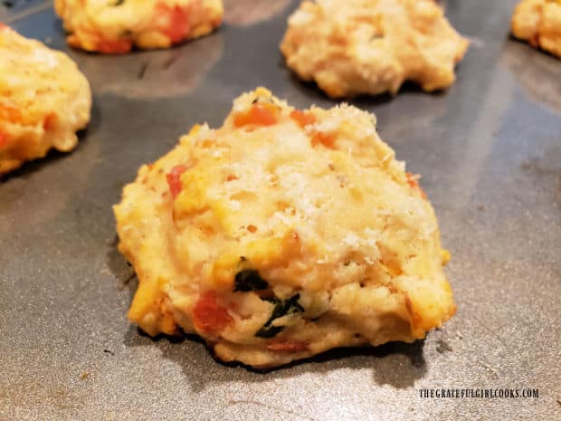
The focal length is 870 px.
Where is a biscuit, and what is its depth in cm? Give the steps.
Pixel: (282, 237)
Opposite edges: (117, 218), (448, 256)
Size in pixels = sqrt((448 - 117)^2 + (256 - 218)^2) = 333 px
Physical size ≈ 6.4 cm
Depth = focal length * physical size / size in pixels = 870 * 6.4 / 333 = 16.7 cm
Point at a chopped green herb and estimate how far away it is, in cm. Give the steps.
Pixel: (279, 313)
Opposite edges: (259, 337), (298, 294)
Size in pixels = sqrt((298 - 259)^2 + (337 - 294)^2) = 58 px
Physical size ≈ 1.1 cm
Depth = focal length * physical size / size in pixels = 870 * 1.1 / 58 = 16.5 cm
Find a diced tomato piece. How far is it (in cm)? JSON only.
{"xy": [258, 115], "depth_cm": 18.3}
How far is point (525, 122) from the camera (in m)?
0.234
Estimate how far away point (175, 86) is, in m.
0.243
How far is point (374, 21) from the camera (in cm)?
24.0
